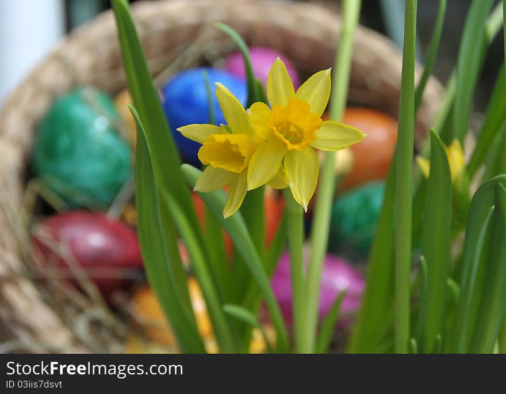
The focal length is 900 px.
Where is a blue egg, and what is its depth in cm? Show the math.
Position in the image: (196, 104)
Endpoints: (175, 140), (217, 69)
Apparent size = sqrt((217 - 175)^2 + (140 - 69)^2) = 82 px
Real size: about 4.4 cm
Depth = focal length * real size / apparent size = 900 * 4.4 / 82 = 48.3 cm
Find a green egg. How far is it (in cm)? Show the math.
Position in the image: (82, 149)
Endpoints: (74, 90), (90, 205)
Apparent size = sqrt((90 - 74)^2 + (205 - 90)^2) = 116 px
Real size: about 6.2 cm
Depth = focal length * real size / apparent size = 900 * 6.2 / 116 = 48.1 cm
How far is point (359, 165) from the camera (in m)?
0.510
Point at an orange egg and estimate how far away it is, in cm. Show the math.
Position in the image: (269, 215)
Endpoints: (197, 217), (282, 213)
Apparent size = sqrt((282 - 197)^2 + (217 - 213)^2) = 85 px
Real size: about 4.5 cm
Depth = focal length * real size / apparent size = 900 * 4.5 / 85 = 47.6 cm
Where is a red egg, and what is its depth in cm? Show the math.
Position in the image: (91, 247)
Endpoints: (35, 227), (141, 267)
Apparent size = sqrt((141 - 35)^2 + (267 - 227)^2) = 113 px
Real size: about 5.7 cm
Depth = focal length * real size / apparent size = 900 * 5.7 / 113 = 45.4 cm
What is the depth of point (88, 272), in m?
0.444
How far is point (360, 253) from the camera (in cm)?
48.6
